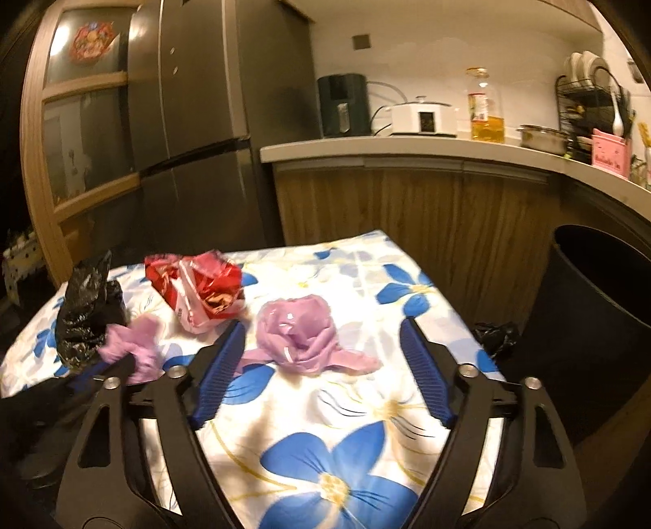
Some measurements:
* **depth to the red wrapper seen at (199, 285) (millimeters):** 193
* **closer: the fridge seen at (195, 122) or the small black scrap seen at (496, 338):** small black scrap
* **proximity winner the kitchen counter seen at (407, 151) vs the spot at pixel (368, 216):** kitchen counter seen at (407, 151)
* **larger camera distance the spot at pixel (151, 148) or the spot at pixel (520, 297):** spot at pixel (151, 148)
* **distance camera to the spot at pixel (317, 453) (millimeters):** 114
* **farther from camera (the spot at pixel (263, 283) vs the spot at pixel (410, 325)):** spot at pixel (263, 283)
* **the spot at pixel (410, 284) distance to camera (millimeters):** 282
